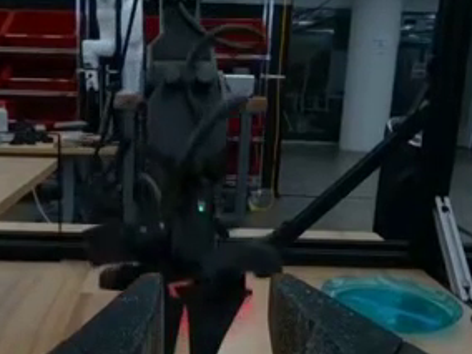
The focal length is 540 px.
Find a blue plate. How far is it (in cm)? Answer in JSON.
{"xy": [408, 306], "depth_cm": 63.4}
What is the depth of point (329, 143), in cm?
473.2
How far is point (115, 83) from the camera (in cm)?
280.1
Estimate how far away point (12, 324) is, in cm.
56.8
